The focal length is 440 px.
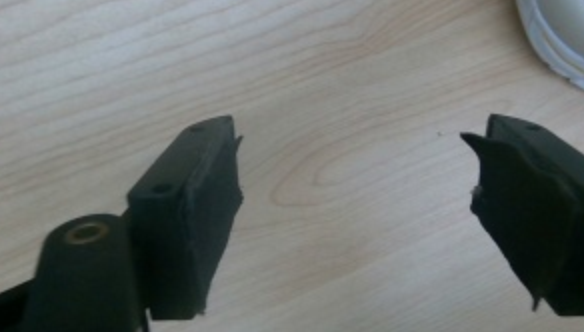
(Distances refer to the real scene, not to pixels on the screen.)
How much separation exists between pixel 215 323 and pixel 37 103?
0.426ft

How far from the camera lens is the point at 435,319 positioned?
0.685ft

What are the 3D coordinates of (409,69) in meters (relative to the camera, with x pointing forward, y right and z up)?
(0.205, 0.057, 0.047)

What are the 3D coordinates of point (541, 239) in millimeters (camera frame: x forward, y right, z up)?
(80, 48, -14)

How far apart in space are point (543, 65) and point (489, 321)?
131mm

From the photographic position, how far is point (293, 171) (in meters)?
0.207

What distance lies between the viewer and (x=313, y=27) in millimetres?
205

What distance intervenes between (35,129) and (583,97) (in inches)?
10.38

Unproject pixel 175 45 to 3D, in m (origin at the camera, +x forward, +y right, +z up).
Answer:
(0.206, -0.054, 0.056)

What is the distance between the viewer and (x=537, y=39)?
19.0 centimetres

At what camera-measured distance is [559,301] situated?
0.077 meters

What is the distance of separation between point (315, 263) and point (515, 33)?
0.150 meters

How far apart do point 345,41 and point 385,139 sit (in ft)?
0.166

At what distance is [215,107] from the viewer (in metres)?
0.207

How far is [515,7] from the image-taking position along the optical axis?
0.204 m

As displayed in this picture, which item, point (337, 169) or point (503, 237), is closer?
point (503, 237)

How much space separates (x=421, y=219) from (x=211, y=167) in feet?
0.470

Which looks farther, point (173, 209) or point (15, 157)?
point (15, 157)

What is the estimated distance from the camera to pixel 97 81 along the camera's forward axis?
8.13 inches

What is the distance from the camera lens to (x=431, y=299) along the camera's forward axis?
0.208 metres
